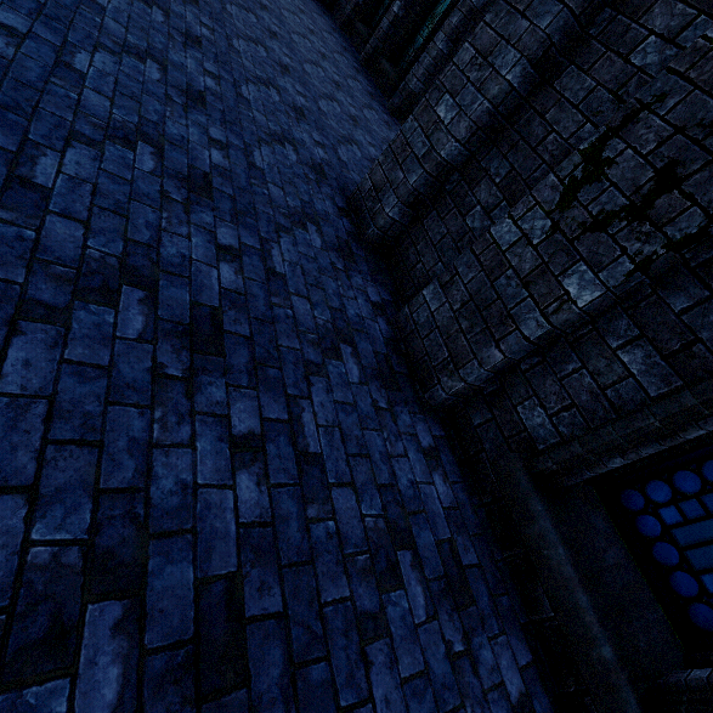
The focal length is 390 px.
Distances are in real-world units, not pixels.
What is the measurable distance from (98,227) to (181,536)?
1.76 meters

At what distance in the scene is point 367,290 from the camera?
149 inches

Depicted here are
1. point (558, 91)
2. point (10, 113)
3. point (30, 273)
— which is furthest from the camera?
point (558, 91)

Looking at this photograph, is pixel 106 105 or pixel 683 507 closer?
pixel 683 507

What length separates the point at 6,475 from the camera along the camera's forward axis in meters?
1.33

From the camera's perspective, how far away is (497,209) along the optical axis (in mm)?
3422

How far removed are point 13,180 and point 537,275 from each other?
10.4ft

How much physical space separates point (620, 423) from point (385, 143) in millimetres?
7316

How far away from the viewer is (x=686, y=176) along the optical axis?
7.14ft

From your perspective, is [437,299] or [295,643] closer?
[295,643]

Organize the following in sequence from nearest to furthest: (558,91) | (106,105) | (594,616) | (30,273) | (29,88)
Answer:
(30,273)
(594,616)
(29,88)
(106,105)
(558,91)

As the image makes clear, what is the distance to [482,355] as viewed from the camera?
2919 millimetres

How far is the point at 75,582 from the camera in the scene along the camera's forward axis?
1.29m

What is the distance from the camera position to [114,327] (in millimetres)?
1908

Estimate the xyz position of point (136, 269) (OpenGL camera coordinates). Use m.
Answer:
(-1.26, 0.50, -2.19)

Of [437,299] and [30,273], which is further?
[437,299]

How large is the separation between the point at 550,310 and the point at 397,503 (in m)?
1.61

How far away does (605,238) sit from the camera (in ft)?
7.97

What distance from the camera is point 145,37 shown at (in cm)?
389

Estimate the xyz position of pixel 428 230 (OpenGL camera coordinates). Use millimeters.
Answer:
(731, 1296, -4015)

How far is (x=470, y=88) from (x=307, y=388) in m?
3.12

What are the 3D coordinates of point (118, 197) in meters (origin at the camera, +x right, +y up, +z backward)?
(-1.50, 1.00, -2.42)

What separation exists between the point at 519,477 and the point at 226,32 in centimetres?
687
